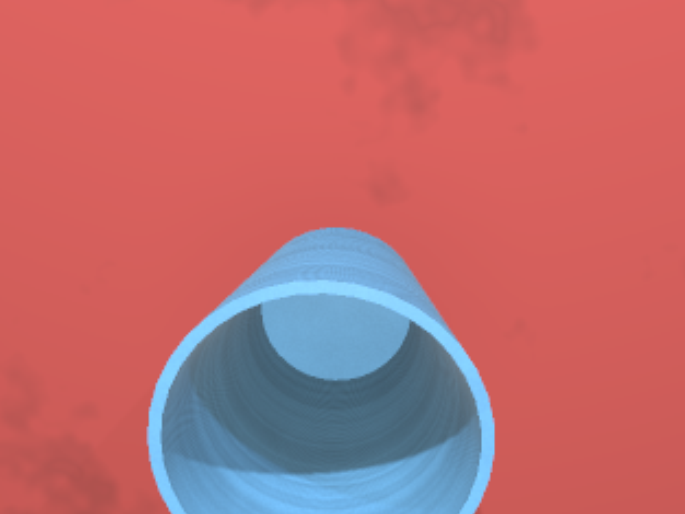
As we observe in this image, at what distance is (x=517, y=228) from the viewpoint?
251 millimetres

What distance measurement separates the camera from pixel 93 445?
0.280m

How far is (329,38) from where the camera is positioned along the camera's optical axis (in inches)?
9.25

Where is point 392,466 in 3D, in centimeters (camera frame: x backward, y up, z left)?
(-21.9, -5.7, -1.4)

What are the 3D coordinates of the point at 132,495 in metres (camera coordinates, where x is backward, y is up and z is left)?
(-0.286, -0.084, 0.074)

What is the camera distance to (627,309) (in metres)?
0.258

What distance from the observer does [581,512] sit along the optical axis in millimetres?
282

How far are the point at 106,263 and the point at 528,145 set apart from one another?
5.61 inches

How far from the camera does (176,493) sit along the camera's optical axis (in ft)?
0.610

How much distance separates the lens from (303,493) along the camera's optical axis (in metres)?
0.217

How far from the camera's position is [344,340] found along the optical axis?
26.1 centimetres
